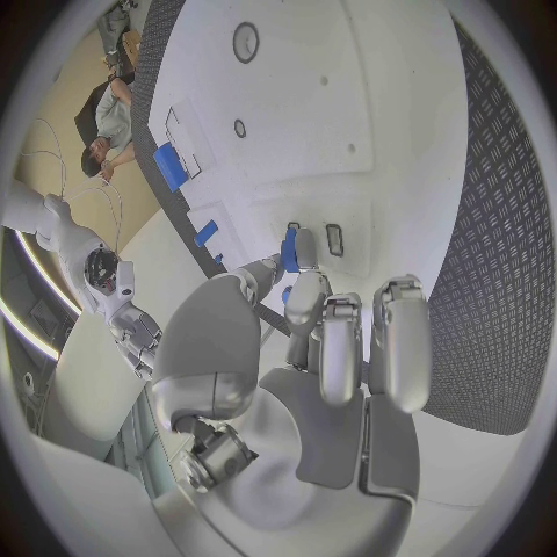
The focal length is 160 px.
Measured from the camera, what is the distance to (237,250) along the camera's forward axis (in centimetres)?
23.6

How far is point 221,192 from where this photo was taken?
0.590ft

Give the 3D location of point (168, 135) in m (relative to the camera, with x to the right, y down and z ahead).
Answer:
(-0.142, -0.149, 0.137)

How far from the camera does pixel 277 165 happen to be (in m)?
0.10

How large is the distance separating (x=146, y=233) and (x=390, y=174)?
1.53 meters

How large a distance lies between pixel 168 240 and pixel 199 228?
1.23m

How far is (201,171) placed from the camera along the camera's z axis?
14.2 centimetres

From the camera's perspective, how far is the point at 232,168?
0.14 m

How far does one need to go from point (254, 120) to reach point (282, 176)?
0.04 metres

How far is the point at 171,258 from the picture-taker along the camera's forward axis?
3.947 feet

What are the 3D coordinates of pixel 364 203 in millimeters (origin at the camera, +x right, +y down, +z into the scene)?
(52, -38, 84)

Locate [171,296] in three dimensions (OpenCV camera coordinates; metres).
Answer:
(-1.021, 0.120, 1.257)

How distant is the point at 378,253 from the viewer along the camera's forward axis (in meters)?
0.10

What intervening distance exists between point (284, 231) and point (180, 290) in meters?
1.52

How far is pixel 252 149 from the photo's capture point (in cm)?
10.5

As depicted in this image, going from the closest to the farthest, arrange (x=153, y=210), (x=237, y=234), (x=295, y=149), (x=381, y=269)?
(x=295, y=149), (x=381, y=269), (x=237, y=234), (x=153, y=210)

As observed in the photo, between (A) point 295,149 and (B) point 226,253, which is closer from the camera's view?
(A) point 295,149

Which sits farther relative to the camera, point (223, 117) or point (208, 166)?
point (208, 166)

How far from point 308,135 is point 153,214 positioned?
1.52 m

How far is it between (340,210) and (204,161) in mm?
146

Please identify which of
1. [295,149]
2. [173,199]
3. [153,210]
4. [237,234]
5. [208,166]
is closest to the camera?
[295,149]

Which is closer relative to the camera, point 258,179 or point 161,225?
point 258,179

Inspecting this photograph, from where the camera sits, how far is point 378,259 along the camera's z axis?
10.2 centimetres
